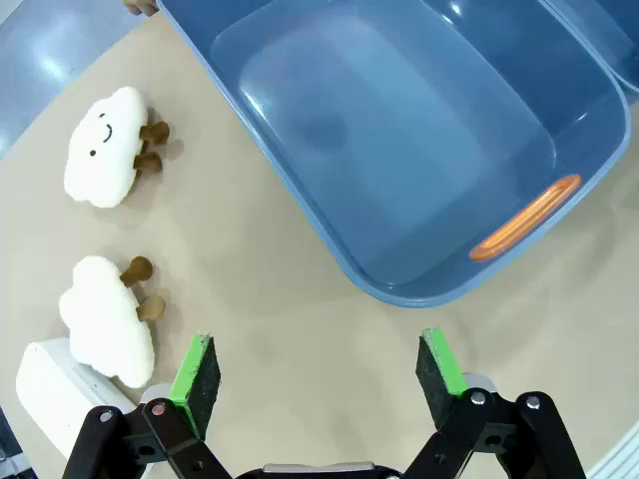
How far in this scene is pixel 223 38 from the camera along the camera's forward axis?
267 mm

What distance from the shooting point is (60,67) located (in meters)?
1.339

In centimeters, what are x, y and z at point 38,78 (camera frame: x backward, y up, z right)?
(-135.4, 88.4, -148.8)

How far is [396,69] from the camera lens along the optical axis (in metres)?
0.252

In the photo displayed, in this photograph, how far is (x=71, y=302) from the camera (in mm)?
230

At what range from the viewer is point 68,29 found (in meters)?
1.383

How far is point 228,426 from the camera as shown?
24.0 cm

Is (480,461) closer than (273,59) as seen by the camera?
Yes

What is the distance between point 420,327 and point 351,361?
0.052 metres

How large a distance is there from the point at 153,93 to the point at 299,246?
194mm

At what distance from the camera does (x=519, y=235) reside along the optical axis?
15.6cm

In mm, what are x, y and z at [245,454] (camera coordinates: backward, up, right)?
(-236, -157, -55)

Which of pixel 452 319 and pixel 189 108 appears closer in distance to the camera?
pixel 452 319

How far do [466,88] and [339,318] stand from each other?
19.8 centimetres

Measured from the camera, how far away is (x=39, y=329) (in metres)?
0.267

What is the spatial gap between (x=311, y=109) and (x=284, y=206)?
7.4 cm

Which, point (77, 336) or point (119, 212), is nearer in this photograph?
point (77, 336)

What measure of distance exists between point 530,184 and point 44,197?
1.403 feet

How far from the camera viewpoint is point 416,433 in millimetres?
227

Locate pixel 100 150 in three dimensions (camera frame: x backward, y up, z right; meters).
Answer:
(-0.244, 0.075, -0.173)

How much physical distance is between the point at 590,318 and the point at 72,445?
414mm
